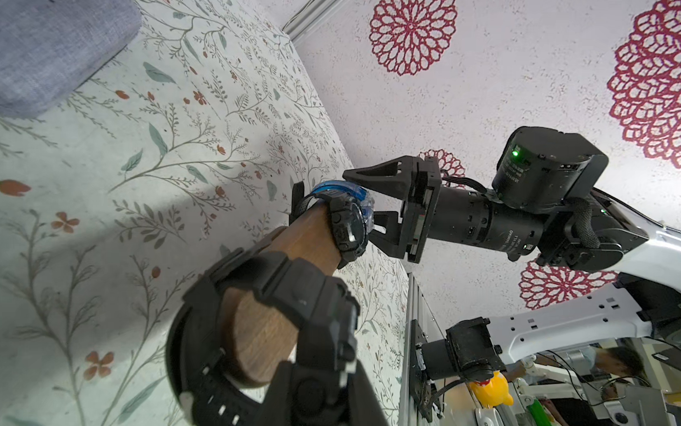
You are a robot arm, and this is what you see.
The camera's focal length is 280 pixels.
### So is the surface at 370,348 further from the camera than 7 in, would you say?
Yes.

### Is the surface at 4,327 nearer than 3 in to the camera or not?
No.

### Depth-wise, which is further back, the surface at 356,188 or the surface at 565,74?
The surface at 565,74.

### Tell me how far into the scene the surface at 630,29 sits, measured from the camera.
Around 25 in.

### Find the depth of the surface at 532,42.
Around 26 in.

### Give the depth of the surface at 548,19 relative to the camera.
Around 26 in.

